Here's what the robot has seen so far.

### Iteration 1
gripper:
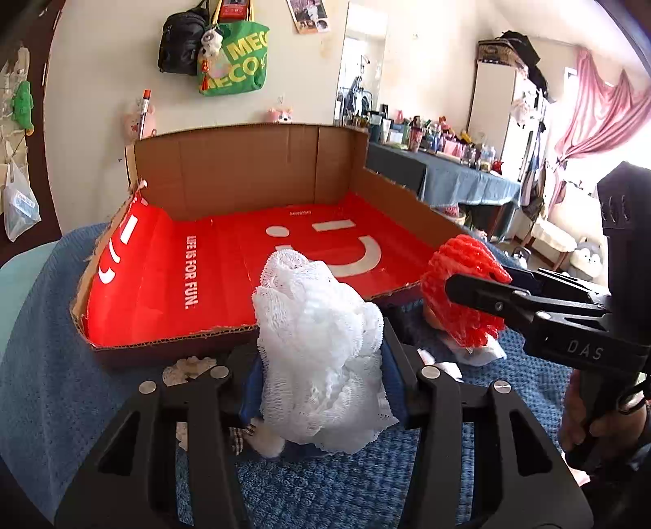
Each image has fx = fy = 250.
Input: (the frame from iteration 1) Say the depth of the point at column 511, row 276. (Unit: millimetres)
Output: 152 millimetres
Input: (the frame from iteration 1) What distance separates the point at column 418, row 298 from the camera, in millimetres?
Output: 241 millimetres

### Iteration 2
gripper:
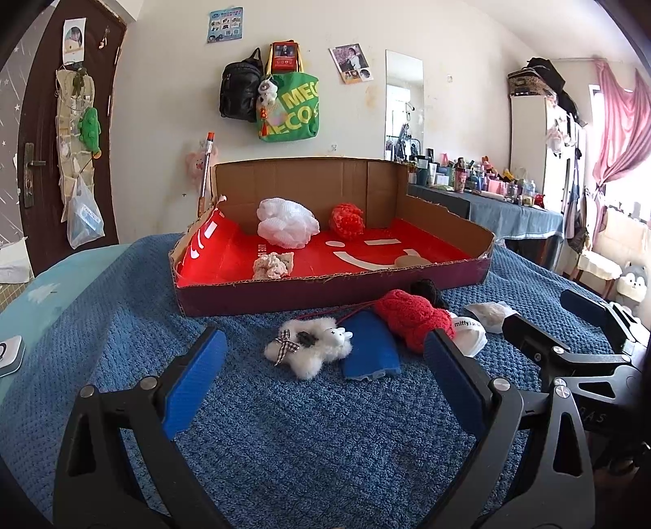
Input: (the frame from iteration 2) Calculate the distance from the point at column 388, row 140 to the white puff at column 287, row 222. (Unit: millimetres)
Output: 1344 millimetres
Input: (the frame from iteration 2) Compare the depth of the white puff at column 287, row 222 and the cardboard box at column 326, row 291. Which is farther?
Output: the white puff
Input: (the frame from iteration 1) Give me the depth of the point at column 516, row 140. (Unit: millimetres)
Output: 1432 millimetres
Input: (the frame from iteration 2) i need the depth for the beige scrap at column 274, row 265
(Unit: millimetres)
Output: 257 millimetres
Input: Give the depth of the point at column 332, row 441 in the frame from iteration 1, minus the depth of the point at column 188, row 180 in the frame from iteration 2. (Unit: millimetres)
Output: -1139 millimetres
